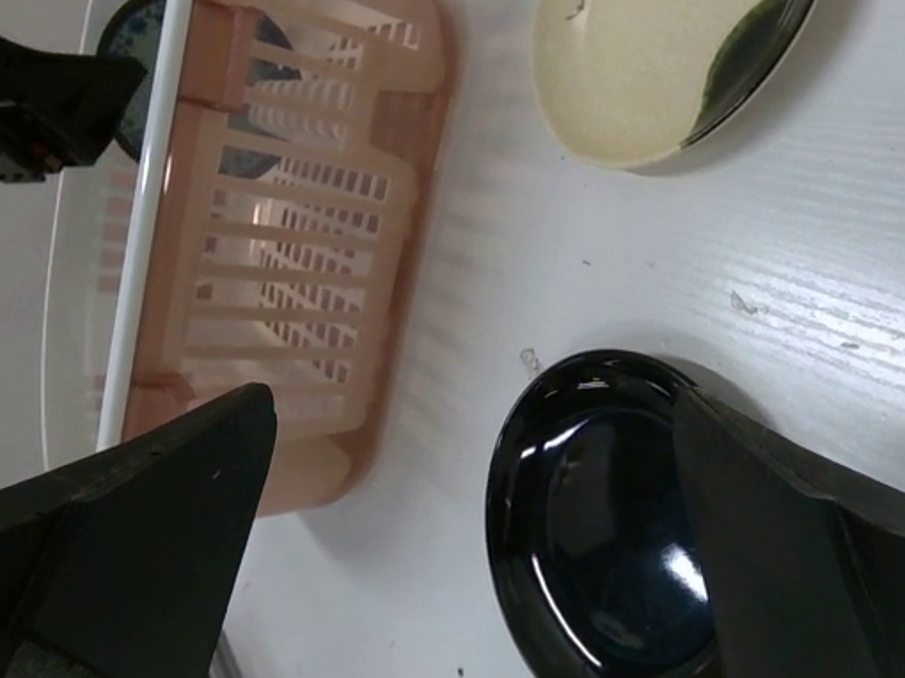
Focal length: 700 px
**Question:** To centre the dish rack @ (228,279) in the photo, should the camera be panned right or left?
**Answer:** left

**Question:** Which side, right or left, should the arm veer to deliberately nudge the dish rack @ (228,279)?
**Answer:** left

**Question:** Suppose two copies of the black plate @ (598,583) slid sideways at the same speed in opposite directions. Which way, right or left, is the one that exits the photo first going?
**Answer:** right

